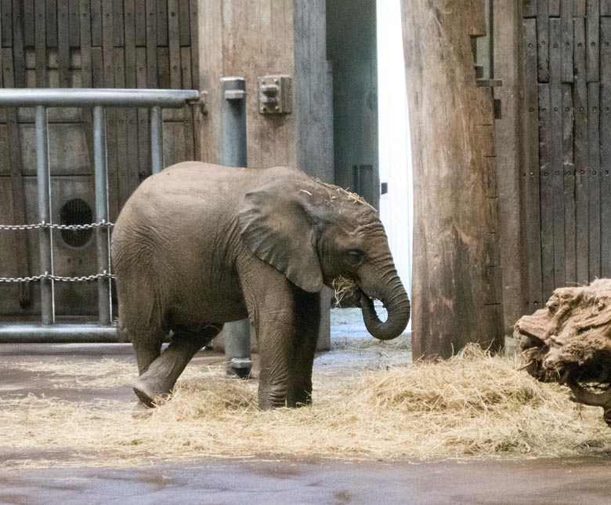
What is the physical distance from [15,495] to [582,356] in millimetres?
2538

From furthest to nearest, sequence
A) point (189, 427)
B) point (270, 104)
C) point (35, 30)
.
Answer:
1. point (35, 30)
2. point (270, 104)
3. point (189, 427)

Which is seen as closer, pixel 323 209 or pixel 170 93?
pixel 323 209

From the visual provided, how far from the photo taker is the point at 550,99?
21937mm

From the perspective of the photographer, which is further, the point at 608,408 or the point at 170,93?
the point at 170,93

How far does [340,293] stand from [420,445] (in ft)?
10.2

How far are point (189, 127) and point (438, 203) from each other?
9372 mm

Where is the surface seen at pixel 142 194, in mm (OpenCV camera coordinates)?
(-984, -353, 14602)

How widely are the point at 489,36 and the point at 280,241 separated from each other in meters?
7.59

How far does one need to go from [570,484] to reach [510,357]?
5.18 meters

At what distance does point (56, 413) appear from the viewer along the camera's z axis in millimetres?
14164

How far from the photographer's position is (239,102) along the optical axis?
17.1 m

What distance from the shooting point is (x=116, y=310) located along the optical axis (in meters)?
24.4

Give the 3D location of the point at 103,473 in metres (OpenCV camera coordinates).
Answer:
(-0.89, 0.97, 10.56)

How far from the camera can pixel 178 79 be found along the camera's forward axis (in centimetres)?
2420

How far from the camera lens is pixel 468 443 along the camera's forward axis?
11609mm

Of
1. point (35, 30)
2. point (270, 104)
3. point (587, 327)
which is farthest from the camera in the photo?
point (35, 30)

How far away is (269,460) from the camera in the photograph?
11078 mm

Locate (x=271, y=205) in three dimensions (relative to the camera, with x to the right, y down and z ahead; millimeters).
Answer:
(-195, -271, 13820)

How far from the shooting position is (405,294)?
45.2 ft

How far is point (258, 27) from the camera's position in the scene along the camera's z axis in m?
19.0

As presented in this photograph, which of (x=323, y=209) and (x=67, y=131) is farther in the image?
(x=67, y=131)

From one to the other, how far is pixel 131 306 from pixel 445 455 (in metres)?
3.78
